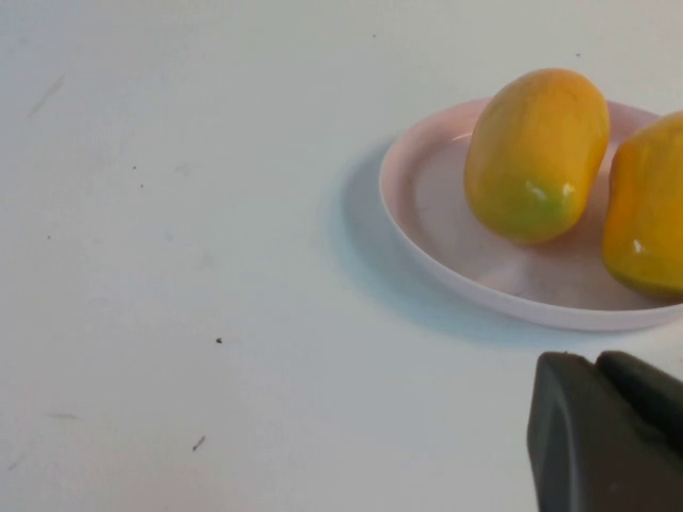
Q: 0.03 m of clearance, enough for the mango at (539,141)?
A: no
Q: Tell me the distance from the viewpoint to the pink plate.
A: 0.305 m
